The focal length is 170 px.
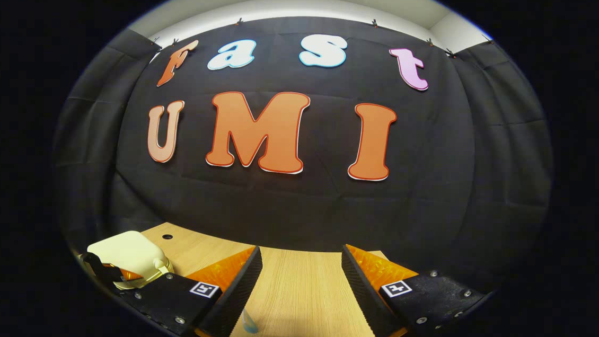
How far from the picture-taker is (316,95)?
52.4 centimetres

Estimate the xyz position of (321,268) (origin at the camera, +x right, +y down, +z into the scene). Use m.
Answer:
(0.079, 0.410, 0.516)

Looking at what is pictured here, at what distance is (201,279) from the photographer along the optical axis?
0.075m

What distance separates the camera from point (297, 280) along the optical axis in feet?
1.445

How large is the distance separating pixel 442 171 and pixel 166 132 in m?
1.195

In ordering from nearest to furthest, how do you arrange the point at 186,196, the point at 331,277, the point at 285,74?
1. the point at 331,277
2. the point at 285,74
3. the point at 186,196

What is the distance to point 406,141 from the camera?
1.730 feet

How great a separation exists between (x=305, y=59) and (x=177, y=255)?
0.966 m

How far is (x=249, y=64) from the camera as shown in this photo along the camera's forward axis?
529 millimetres

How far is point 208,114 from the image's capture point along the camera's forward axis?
541 millimetres

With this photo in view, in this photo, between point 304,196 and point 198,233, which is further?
point 198,233

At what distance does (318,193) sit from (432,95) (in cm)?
68.0

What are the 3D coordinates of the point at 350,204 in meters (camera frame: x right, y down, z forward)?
(0.180, 0.144, 0.576)

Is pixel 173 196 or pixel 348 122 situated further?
pixel 173 196

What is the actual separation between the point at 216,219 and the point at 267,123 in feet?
1.552

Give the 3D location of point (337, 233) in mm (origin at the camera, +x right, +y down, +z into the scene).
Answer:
(147, 285, 607)

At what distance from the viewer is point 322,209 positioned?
1.918 feet

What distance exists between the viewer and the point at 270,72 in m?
0.526

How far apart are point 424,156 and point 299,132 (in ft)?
1.613

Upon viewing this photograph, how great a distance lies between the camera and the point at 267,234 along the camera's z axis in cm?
62.4

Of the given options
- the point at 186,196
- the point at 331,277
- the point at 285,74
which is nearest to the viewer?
the point at 331,277

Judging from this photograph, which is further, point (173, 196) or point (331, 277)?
point (173, 196)

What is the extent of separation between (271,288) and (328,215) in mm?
351
